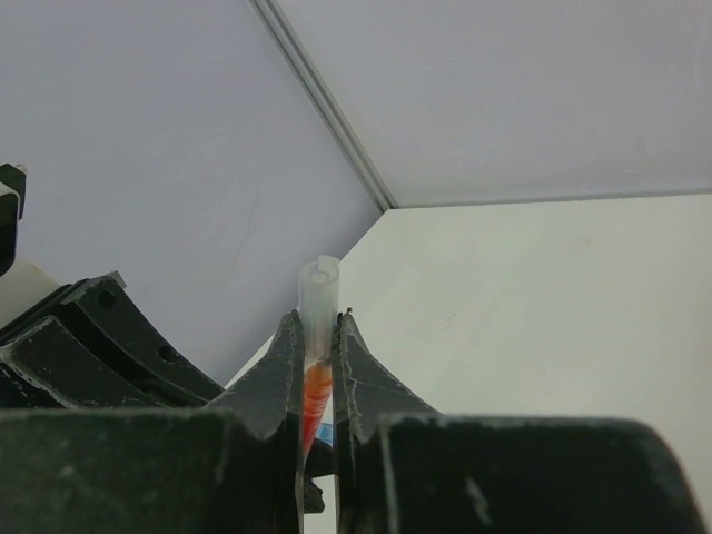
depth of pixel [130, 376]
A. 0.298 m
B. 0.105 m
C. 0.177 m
C
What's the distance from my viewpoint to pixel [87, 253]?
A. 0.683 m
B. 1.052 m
A
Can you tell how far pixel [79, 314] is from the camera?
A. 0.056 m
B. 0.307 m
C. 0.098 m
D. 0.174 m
D
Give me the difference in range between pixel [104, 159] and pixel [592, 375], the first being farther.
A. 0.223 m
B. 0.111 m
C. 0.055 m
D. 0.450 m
A
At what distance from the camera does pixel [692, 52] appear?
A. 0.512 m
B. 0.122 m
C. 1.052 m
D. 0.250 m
A
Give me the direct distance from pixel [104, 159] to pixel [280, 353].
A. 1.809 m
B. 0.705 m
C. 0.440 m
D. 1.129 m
B
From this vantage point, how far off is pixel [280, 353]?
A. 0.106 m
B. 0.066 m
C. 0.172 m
A
